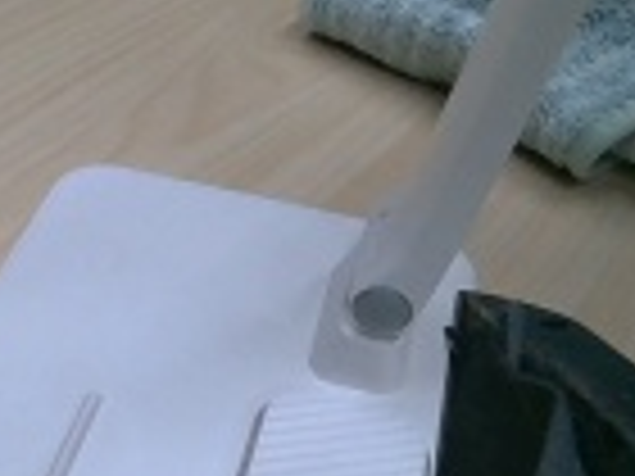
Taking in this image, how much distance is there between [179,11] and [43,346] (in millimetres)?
217

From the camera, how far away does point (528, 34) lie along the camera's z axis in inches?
7.47

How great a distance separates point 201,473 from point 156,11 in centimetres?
24.5

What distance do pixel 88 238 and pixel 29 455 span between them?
75mm

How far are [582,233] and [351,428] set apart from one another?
138mm

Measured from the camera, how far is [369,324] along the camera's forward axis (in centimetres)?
23.8

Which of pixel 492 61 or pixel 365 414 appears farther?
pixel 365 414

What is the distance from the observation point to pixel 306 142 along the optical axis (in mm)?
351

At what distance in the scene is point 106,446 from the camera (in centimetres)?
21.4

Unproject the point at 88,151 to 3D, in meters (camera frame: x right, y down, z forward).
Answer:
(-0.076, -0.029, 0.324)

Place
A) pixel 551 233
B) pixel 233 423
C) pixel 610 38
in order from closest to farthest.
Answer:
pixel 233 423 < pixel 551 233 < pixel 610 38

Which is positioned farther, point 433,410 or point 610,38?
point 610,38

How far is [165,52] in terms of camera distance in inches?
15.10

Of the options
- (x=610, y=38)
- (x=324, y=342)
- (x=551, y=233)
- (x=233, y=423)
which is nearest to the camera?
(x=233, y=423)

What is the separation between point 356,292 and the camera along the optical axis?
0.781 feet

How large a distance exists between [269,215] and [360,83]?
0.119 meters

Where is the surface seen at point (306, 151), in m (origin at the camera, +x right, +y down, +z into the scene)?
(-0.005, -0.029, 0.348)

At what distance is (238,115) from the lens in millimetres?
357

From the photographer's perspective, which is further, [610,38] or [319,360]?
[610,38]

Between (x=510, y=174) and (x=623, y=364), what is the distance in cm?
27.2

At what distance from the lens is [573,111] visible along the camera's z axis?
1.152 feet

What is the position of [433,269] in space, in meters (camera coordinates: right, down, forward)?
(0.024, 0.007, 0.225)

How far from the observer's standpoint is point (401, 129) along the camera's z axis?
1.213 ft
